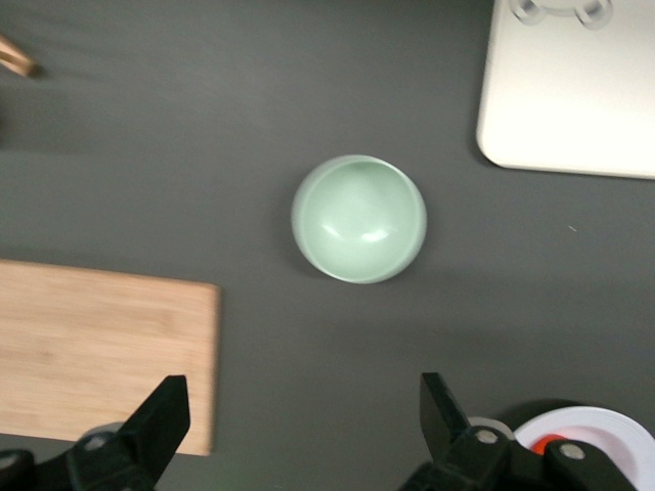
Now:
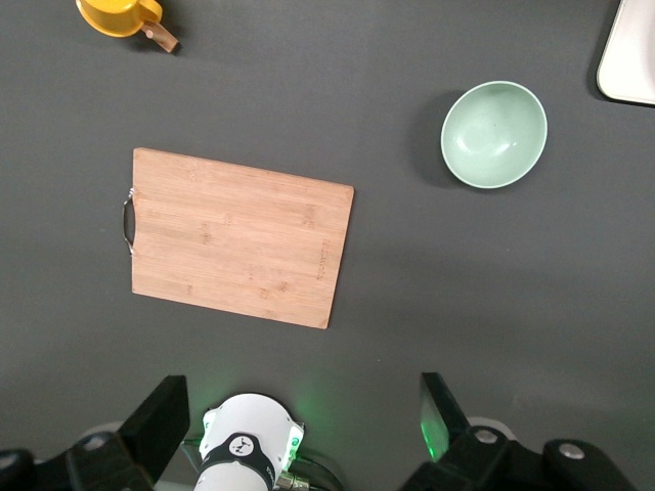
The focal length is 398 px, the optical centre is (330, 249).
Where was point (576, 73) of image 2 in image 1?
[457, 140]
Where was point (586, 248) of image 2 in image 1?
[505, 337]
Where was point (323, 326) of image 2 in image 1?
[203, 452]
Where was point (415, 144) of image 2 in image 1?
[282, 232]
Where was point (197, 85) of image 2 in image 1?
[20, 180]
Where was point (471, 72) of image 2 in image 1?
[336, 146]
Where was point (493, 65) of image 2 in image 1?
[361, 137]
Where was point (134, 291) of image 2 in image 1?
out of view
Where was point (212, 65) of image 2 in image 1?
[36, 157]
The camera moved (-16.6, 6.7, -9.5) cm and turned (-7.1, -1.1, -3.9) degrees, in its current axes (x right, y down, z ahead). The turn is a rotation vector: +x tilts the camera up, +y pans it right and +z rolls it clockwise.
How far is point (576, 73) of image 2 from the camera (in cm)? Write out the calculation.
Match in image 1: (457, 140)
Lens distortion: small
Corrected for the turn = (457, 140) rotated by (7.1, 1.1, 3.9) degrees = (480, 94)
Disparity in x = 480 − 576 = -96 px
Pixels from centre = 480 − 330 = 150 px
Depth = (focal length × move right − pixels from centre × move ahead) / disparity = (398 × (-16.6) − 150 × (-9.5)) / (-96) = (-6606.8 − (-1425)) / (-96) = -5181.8 / (-96) = 54.0 cm
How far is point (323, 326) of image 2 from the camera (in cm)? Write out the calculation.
Match in image 1: (203, 452)
Lens distortion: small
Corrected for the turn = (203, 452) rotated by (7.1, 1.1, 3.9) degrees = (207, 384)
Disparity in x = 207 − 323 = -116 px
Pixels from centre = 207 − 330 = -123 px
Depth = (focal length × move right − pixels from centre × move ahead) / disparity = (398 × (-16.6) − (-123) × (-9.5)) / (-116) = (-6606.8 − 1168.5) / (-116) = -7775.3 / (-116) = 67.0 cm
